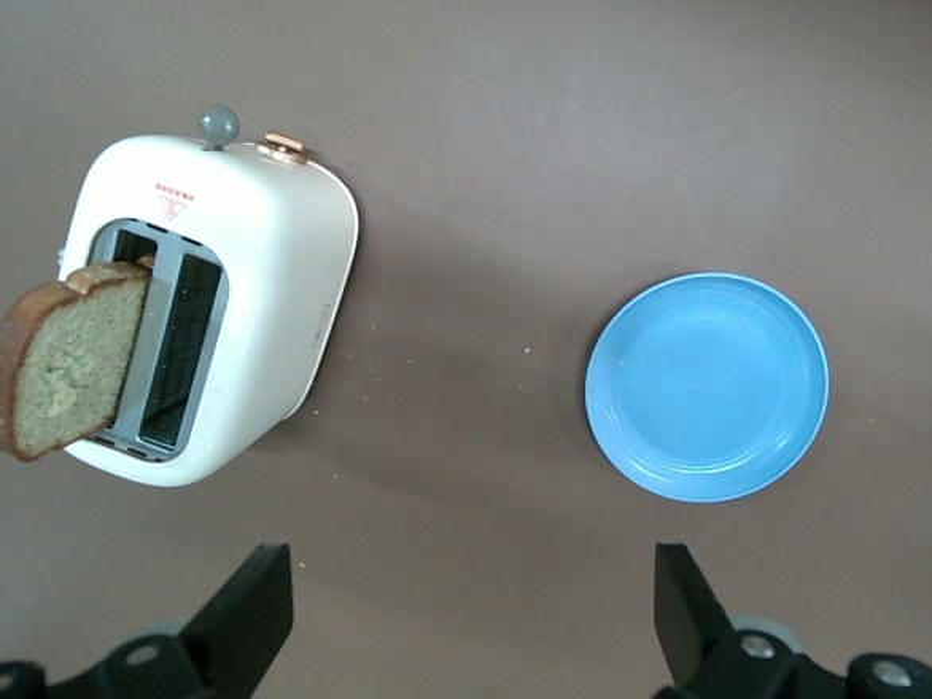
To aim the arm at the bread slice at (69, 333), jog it 231 mm to the left and 42 mm up.
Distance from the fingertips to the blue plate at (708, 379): 405 mm.
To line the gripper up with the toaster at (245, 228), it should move 149 mm to the left and 101 mm up.
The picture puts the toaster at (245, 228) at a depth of 363 mm.
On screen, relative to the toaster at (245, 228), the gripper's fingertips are lower.
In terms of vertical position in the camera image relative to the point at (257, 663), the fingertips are further up.
